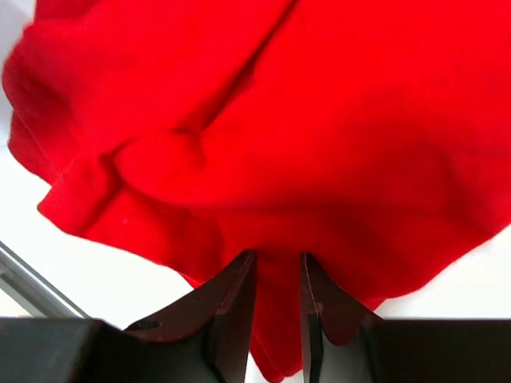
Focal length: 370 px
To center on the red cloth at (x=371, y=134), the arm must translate right.
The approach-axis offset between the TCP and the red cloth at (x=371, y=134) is 0.9 in.
